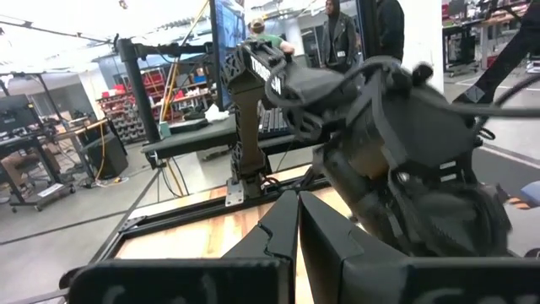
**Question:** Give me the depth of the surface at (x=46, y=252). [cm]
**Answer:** 266.1 cm.

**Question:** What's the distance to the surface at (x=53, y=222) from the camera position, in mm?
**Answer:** 3355 mm.

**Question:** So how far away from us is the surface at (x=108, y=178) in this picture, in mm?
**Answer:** 4563 mm.

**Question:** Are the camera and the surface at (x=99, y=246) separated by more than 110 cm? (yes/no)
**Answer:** Yes.

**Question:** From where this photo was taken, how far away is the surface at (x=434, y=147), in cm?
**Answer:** 18.3 cm.

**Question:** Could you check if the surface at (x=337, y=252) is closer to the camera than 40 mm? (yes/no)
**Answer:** No.

